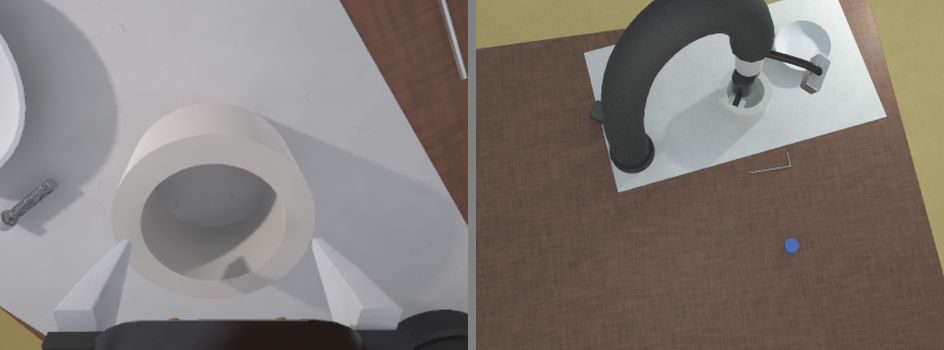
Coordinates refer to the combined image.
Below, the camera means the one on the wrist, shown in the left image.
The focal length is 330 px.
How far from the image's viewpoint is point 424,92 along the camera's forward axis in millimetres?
197

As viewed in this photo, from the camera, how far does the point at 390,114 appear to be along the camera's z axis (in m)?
0.201

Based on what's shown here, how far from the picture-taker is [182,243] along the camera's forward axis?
210mm

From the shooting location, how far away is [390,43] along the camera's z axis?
0.595ft

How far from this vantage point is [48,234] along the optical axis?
0.226 m

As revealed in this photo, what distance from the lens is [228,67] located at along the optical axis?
178mm

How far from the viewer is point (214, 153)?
0.497 ft

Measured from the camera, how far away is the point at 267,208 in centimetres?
21.4
